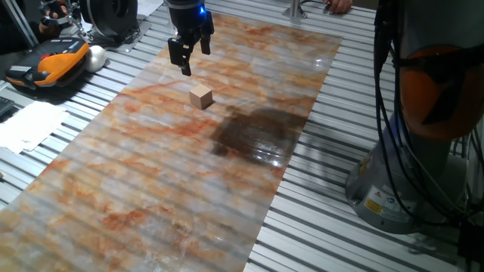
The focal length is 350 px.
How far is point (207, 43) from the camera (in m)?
0.830
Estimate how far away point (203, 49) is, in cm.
85.1
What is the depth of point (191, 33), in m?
0.751
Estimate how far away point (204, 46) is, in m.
0.842
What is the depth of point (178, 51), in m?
0.726
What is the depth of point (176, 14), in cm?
70.4
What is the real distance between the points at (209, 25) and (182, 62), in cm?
12.6
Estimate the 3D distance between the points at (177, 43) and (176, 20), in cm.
4.8
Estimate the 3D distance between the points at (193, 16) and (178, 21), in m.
0.034
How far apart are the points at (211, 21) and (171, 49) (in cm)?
13.7
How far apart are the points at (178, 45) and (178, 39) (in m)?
0.015
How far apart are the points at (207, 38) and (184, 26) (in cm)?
10.5
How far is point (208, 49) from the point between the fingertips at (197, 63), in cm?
4.7
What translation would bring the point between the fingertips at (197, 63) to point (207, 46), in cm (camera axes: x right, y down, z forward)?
2.5, -4.3, 0.5
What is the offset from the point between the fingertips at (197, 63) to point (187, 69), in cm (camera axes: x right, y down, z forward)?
-1.7, 2.3, -4.4
